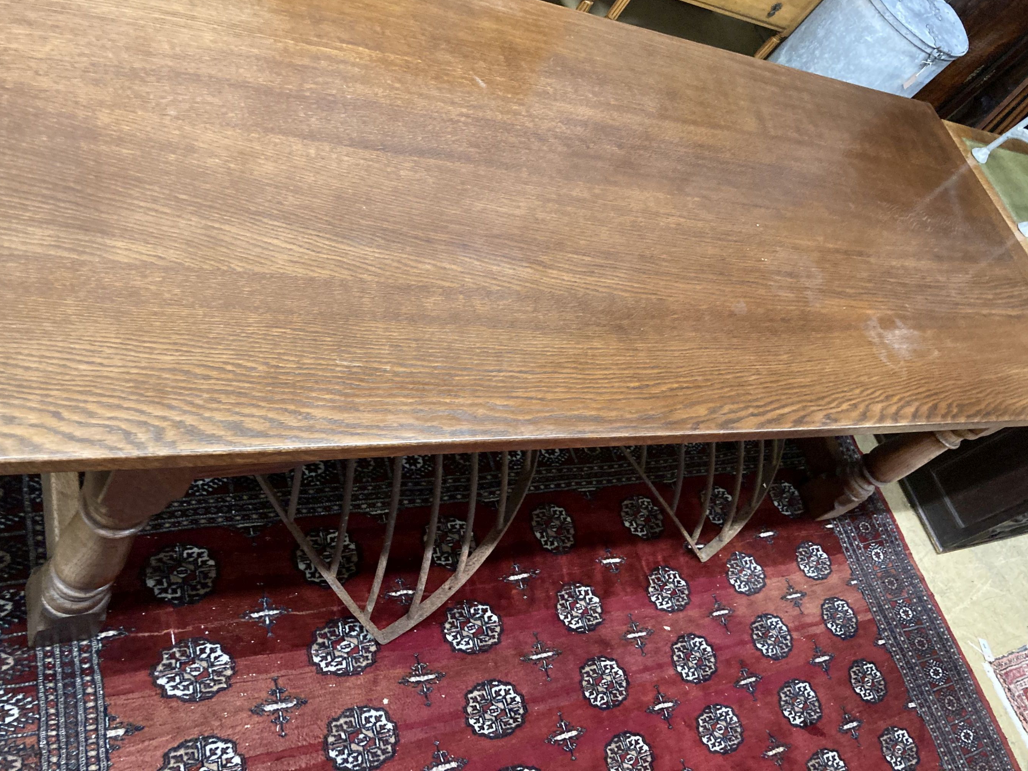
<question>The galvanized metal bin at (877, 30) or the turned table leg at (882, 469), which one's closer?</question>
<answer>Should be the turned table leg.</answer>
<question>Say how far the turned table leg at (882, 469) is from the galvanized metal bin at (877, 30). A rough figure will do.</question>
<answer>Roughly 131 centimetres in a straight line.</answer>
